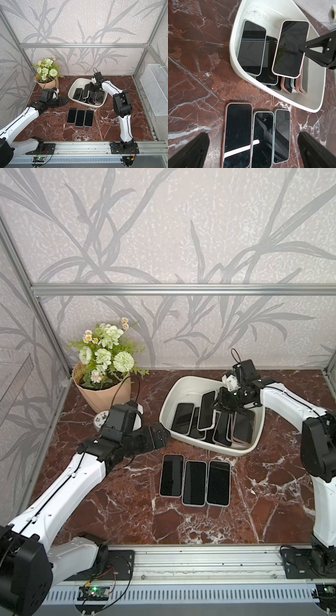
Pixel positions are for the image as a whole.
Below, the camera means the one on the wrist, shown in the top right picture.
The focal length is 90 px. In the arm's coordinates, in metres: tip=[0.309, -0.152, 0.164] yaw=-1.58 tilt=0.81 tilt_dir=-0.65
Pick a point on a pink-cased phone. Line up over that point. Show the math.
Pink-cased phone: pixel (289, 47)
Going straight down, the gripper lands at: (219, 115)
Gap right in the picture ≈ 0.155 m
Gap up in the picture ≈ 0.160 m
Picture right, in the arm's axes = (cos(yaw), sin(yaw)) = (cos(-1.58), sin(-1.58)) = (-0.009, -1.000)
Picture up, in the arm's axes = (-sin(yaw), cos(yaw)) = (1.000, -0.009)
Move = gap right * picture right + gap up * picture up = 0.155 * (-0.009, -1.000) + 0.160 * (1.000, -0.009) = (0.159, -0.156) m
New position = tip + move = (0.309, -0.152) + (0.159, -0.156) = (0.468, -0.308) m
Length of the move = sqrt(0.159^2 + (-0.156)^2) = 0.223 m
Already lined up (within 0.02 m)? 0.223 >= 0.02, so no
